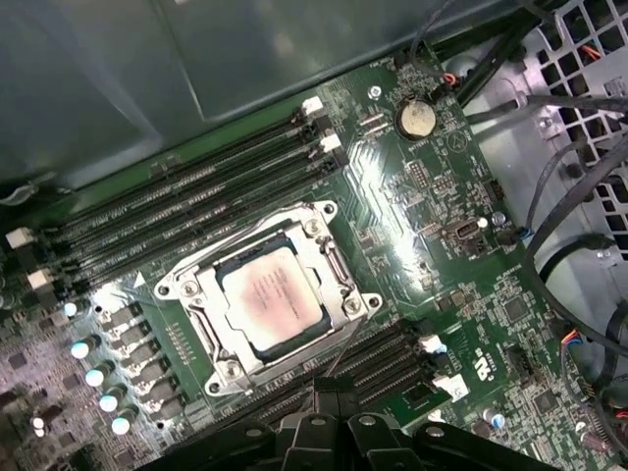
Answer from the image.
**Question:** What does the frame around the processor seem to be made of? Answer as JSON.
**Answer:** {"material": "metal"}

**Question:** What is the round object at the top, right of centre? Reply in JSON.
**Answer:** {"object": "coin cell battery"}

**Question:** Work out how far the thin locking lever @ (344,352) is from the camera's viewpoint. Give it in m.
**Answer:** 0.207

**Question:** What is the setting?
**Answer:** inside an open computer case

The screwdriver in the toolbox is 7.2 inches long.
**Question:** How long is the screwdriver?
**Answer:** 7.2 inches

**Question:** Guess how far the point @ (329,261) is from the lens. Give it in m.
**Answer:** 0.203

